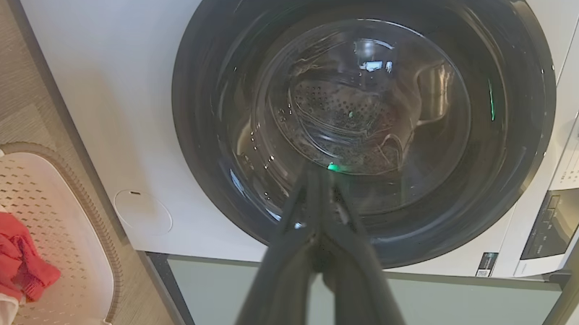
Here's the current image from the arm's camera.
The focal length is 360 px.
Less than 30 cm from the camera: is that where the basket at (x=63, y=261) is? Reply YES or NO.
NO
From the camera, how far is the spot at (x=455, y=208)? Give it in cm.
It's roughly 48.5 cm from the lens.
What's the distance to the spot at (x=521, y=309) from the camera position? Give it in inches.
About 25.4 in from the camera.
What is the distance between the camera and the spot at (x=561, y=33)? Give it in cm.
It's about 34.3 cm away.
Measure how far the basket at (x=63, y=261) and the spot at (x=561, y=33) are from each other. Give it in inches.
Looks like 27.3 in.
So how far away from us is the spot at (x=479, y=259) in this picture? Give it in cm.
57.1 cm, roughly.
